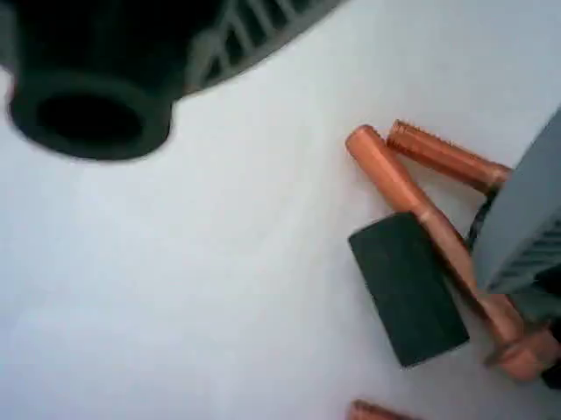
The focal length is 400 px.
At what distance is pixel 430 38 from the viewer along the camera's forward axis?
19.9cm

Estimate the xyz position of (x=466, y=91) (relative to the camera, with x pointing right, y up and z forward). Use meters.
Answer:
(0.098, 0.057, 0.204)

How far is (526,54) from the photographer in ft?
0.657

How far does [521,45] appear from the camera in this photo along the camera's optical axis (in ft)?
0.655

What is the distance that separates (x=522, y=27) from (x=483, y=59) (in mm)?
24

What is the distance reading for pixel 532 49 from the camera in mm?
200

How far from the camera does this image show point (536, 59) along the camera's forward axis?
20.0cm

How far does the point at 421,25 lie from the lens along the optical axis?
198 millimetres

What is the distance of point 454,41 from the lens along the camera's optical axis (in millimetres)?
199

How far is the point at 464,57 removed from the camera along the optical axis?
201 millimetres

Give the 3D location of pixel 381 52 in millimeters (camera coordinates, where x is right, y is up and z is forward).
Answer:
(54, 77, 203)
